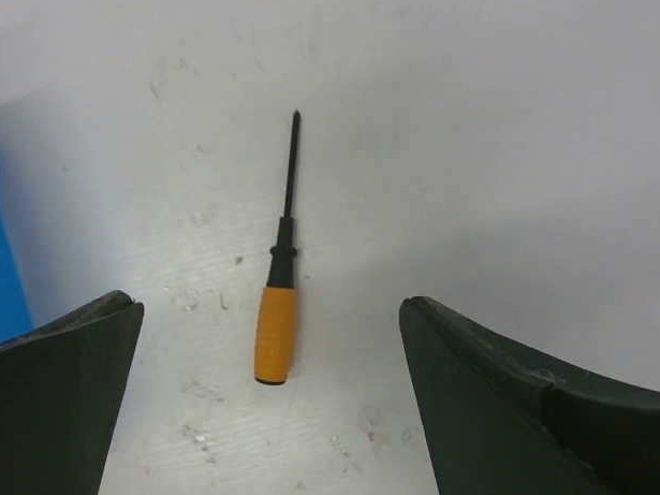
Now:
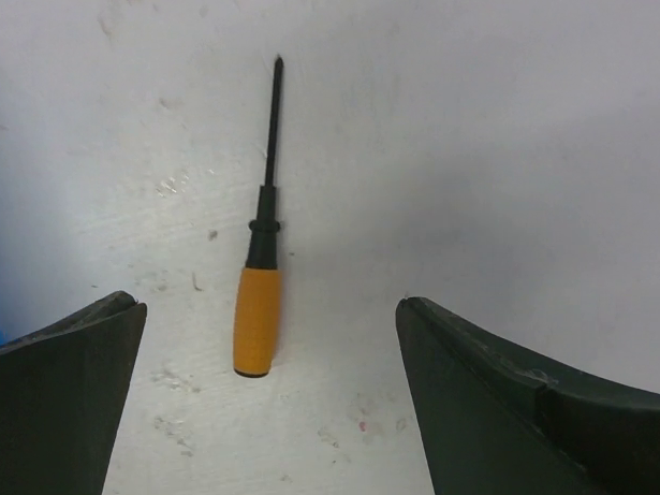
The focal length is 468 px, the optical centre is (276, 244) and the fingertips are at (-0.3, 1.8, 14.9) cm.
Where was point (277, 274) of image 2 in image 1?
[294, 294]
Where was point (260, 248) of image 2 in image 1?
[279, 270]
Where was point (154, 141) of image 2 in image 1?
[191, 180]
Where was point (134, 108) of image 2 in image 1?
[175, 154]
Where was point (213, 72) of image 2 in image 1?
[241, 124]
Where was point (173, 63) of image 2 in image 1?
[209, 117]
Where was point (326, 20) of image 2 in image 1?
[337, 83]
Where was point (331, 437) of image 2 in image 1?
[342, 446]
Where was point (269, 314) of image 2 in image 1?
[287, 327]
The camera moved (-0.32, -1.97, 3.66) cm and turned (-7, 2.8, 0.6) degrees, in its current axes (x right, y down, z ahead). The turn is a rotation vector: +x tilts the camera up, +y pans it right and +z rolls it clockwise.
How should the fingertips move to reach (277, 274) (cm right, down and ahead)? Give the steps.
In image 1: (294, 294)
Lens distortion: small
Corrected for the turn = (294, 294) rotated by (7, -2.8, -0.6) degrees = (271, 237)
Shift in y = 237 − 274 = -37 px
Pixels from centre = 237 − 244 = -7 px
Depth = (focal length × move down − pixels from centre × move ahead) / shift = (468 × (-1.97) − (-7) × 3.66) / (-37) = (-921.96 − (-25.62)) / (-37) = -896.34 / (-37) = 24.2 cm
Right of the camera = (x − centre x) × depth / focal length = (277 − 276) × 24.2 / 468 = 0.1 cm
Down from the camera = (y − centre y) × depth / focal length = (274 − 244) × 24.2 / 468 = 1.6 cm
From the fingertips = (right, down, depth) − fingertips = (0.1, 1.6, 24.2) − (-0.3, 1.8, 14.9) = (0.4, -0.2, 9.3) cm
If I closed now, would that point be between the fingertips? no
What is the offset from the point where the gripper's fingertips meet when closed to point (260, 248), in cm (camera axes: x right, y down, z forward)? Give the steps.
In image 1: (279, 270)
Lens distortion: small
Corrected for the turn = (279, 270) rotated by (7, -2.8, -0.6) degrees = (256, 213)
Shift in y = 213 − 248 = -35 px
Pixels from centre = 213 − 244 = -31 px
Depth = (focal length × move down − pixels from centre × move ahead) / shift = (468 × (-1.97) − (-31) × 3.66) / (-35) = (-921.96 − (-113.46)) / (-35) = -808.5 / (-35) = 23.1 cm
Right of the camera = (x − centre x) × depth / focal length = (260 − 276) × 23.1 / 468 = -0.8 cm
Down from the camera = (y − centre y) × depth / focal length = (248 − 244) × 23.1 / 468 = 0.2 cm
From the fingertips = (right, down, depth) − fingertips = (-0.8, 0.2, 23.1) − (-0.3, 1.8, 14.9) = (-0.5, -1.6, 8.2) cm
If I closed now, would that point be between the fingertips? no
